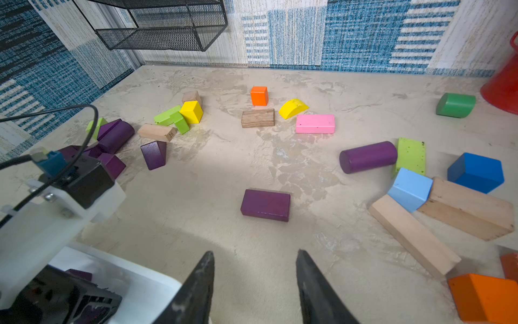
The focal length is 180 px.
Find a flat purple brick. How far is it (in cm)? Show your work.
Location: (265, 205)
Edge pixels: (242, 200), (289, 208)
Span in the image = √((289 − 242)² + (208 − 200)²) = 48 px
Real span ≈ 6.0 cm
Distance = focal length × real span ÷ span in the image = 180 × 6.0 ÷ 48 = 22.5 cm
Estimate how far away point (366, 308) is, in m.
0.166
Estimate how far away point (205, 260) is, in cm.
8.5
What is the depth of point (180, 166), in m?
0.308
